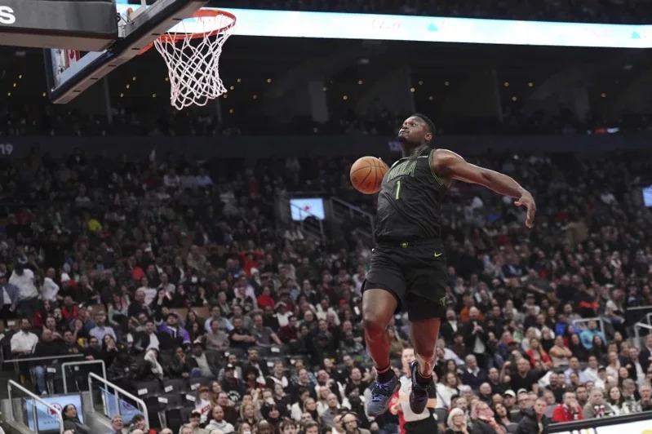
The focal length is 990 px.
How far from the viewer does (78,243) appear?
18484mm

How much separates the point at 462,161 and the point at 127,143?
1894cm

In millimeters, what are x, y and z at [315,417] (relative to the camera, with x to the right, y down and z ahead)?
(-148, 2786, 13711)

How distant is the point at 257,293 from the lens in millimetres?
18469

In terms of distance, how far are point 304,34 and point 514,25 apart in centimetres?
560

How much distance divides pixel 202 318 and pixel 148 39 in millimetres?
10091

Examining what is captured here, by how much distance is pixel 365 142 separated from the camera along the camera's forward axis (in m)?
27.8

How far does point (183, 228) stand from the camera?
21203mm

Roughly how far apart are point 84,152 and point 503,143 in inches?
517

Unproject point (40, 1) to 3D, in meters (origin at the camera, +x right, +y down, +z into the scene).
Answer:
(-1.97, -1.49, 6.80)

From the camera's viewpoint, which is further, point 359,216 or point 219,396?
point 359,216

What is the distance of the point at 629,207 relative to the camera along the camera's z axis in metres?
28.3

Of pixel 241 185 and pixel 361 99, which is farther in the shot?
pixel 361 99

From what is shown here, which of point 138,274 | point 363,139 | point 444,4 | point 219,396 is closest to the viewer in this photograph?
point 219,396

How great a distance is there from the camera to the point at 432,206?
21.8ft

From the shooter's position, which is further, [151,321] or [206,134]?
[206,134]

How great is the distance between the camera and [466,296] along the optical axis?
64.7ft

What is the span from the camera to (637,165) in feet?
100

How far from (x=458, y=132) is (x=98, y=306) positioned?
51.2 feet

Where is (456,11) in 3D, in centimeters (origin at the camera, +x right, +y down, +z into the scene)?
(299, -472, 2258)

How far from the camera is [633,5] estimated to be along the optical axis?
85.2 ft

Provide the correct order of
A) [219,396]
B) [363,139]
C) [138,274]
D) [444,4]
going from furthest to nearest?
1. [363,139]
2. [444,4]
3. [138,274]
4. [219,396]

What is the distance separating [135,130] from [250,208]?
13.0ft
